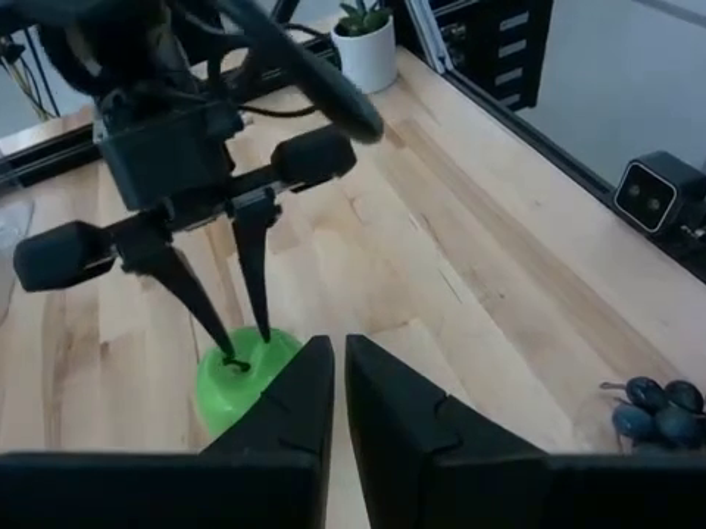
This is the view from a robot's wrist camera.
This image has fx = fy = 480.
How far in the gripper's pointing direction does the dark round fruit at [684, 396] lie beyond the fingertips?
The dark round fruit at [684, 396]: 126 mm.
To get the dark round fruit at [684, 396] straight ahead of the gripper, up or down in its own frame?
Go down.
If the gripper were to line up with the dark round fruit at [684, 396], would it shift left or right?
The answer is right.
